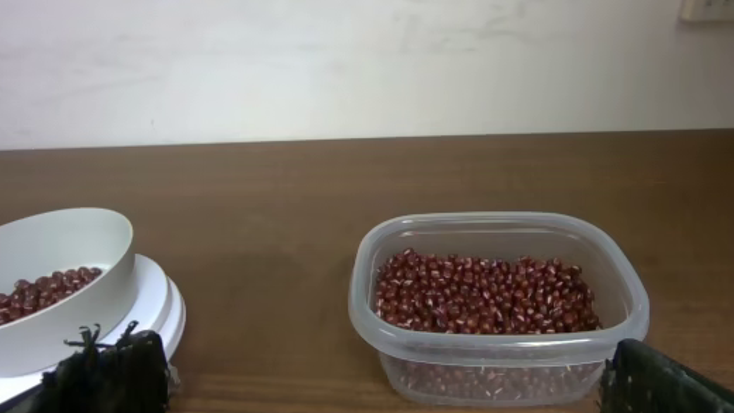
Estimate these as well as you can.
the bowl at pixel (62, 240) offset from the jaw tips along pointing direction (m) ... 0.205
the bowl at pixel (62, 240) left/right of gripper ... left
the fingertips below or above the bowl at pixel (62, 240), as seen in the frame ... below
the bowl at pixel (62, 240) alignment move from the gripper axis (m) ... left: 0.235, down: 0.094
